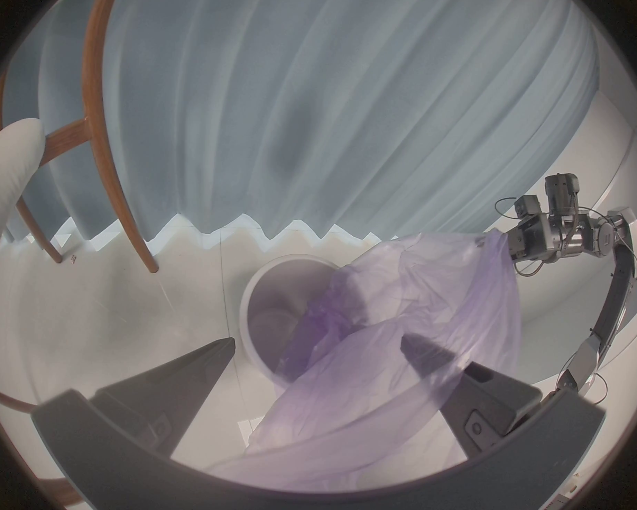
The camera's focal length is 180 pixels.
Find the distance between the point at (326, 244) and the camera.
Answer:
~73.8 cm
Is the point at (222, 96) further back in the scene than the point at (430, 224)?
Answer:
no
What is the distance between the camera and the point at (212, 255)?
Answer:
~48.2 cm
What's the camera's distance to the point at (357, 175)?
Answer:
~49.9 cm
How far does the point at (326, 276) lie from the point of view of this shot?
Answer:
~35.7 cm
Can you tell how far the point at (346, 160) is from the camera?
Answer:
~49.0 cm
